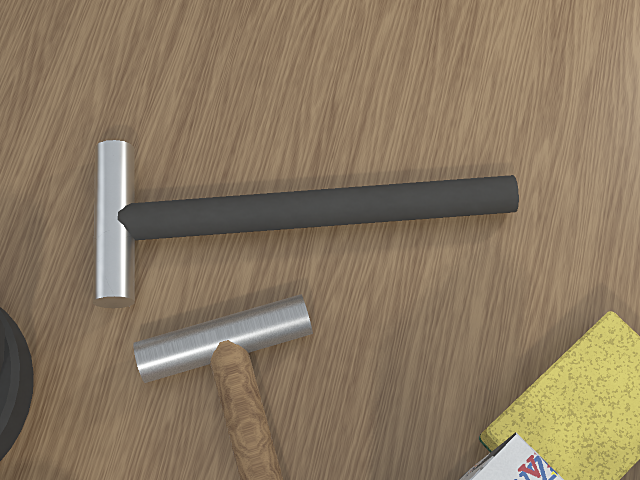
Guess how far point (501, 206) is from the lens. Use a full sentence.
The camera sees point (501, 206) at a depth of 23.7 inches.
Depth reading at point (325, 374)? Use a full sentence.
The z-distance from the camera to point (325, 374) is 23.1 inches.
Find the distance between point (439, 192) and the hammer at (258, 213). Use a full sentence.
From point (439, 192) to the hammer at (258, 213) it is 4.7 inches.
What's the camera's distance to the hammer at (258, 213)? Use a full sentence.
The camera is separated from the hammer at (258, 213) by 23.6 inches.
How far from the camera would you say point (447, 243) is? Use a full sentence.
From the lens, point (447, 243) is about 24.2 inches away.
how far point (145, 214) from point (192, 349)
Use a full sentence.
A straight line from point (145, 214) to point (192, 349) would be 3.8 inches long.
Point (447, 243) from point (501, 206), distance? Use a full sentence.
Point (447, 243) and point (501, 206) are 1.7 inches apart.
